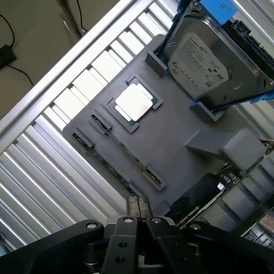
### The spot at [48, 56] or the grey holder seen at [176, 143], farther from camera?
The spot at [48, 56].

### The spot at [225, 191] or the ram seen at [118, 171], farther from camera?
The ram seen at [118, 171].

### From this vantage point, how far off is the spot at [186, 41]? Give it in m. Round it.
Approximately 0.23 meters.

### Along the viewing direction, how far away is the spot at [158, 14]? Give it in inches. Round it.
Approximately 13 inches.

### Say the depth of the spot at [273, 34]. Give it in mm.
Approximately 352 millimeters.

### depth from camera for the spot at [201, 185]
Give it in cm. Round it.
Approximately 29 centimeters.

